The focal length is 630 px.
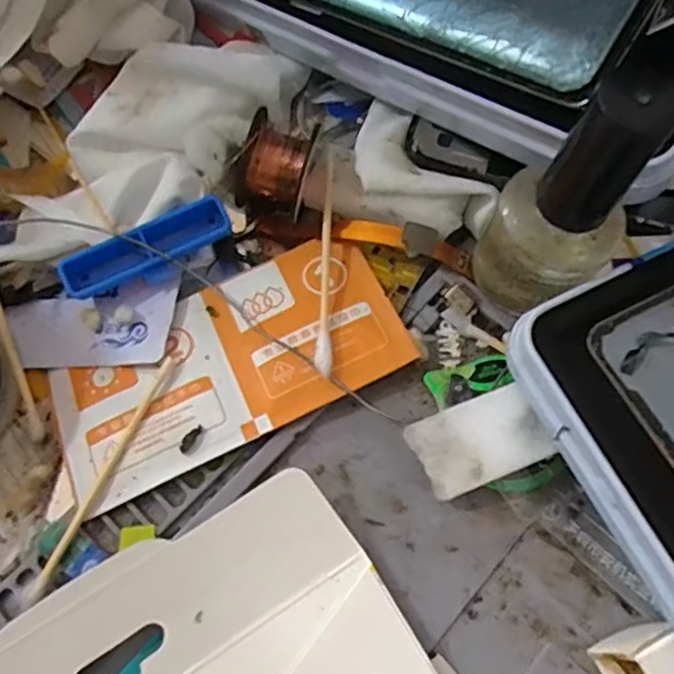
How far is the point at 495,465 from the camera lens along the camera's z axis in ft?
0.505

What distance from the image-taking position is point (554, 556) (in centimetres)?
16.4

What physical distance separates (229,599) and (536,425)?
8.7cm

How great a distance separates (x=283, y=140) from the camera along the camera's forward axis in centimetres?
18.3

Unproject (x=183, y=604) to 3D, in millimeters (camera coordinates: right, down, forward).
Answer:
(-36, 63, 151)

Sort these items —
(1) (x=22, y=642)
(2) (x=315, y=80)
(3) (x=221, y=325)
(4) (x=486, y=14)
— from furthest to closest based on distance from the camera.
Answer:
(2) (x=315, y=80), (3) (x=221, y=325), (4) (x=486, y=14), (1) (x=22, y=642)

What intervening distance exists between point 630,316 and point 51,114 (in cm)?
19.6

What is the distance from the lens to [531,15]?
6.27 inches

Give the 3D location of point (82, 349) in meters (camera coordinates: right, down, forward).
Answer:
(-0.076, 0.004, 0.188)

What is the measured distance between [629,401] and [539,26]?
0.320 ft

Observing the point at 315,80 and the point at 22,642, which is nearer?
the point at 22,642

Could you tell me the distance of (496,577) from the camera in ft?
0.533

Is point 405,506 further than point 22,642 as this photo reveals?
Yes

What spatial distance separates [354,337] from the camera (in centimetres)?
18.0

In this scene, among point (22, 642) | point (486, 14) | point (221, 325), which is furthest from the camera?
point (221, 325)

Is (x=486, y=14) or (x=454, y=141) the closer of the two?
(x=486, y=14)

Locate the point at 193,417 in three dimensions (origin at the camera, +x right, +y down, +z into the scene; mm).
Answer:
(-40, 22, 174)

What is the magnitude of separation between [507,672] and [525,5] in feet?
0.556

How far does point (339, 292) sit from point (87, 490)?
0.288 ft

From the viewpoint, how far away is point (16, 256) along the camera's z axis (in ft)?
0.624

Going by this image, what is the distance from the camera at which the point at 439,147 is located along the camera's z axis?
19.1cm

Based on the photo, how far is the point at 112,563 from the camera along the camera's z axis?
147 millimetres

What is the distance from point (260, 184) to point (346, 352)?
57 mm
